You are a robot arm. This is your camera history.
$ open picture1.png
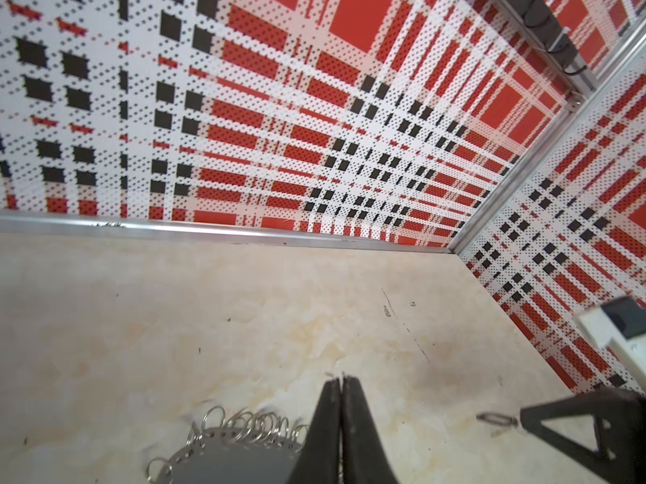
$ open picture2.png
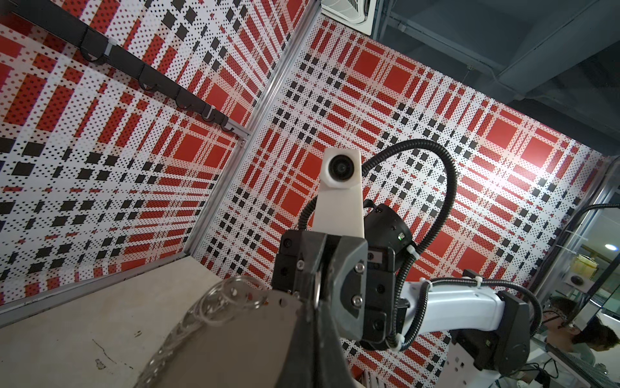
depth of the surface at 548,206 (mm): 665
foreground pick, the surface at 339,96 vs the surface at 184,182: surface at 184,182
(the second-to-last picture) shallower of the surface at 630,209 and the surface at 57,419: surface at 57,419
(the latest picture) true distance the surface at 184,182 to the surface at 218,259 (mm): 315
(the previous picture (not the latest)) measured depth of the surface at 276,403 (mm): 305
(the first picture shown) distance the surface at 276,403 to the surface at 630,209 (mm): 738
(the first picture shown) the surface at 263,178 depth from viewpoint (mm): 476
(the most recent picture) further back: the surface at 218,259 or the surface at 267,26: surface at 218,259
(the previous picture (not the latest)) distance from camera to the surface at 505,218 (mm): 709
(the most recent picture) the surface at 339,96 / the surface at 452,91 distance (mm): 363
